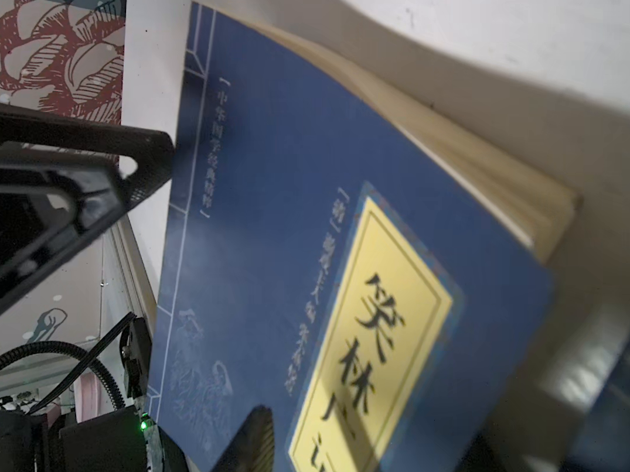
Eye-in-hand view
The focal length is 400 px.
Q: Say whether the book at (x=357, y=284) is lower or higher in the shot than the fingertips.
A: In the shot, the book at (x=357, y=284) appears higher than the fingertips.
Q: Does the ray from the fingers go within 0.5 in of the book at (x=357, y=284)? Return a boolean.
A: False
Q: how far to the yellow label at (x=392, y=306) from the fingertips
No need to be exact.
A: It's 0.04 m.
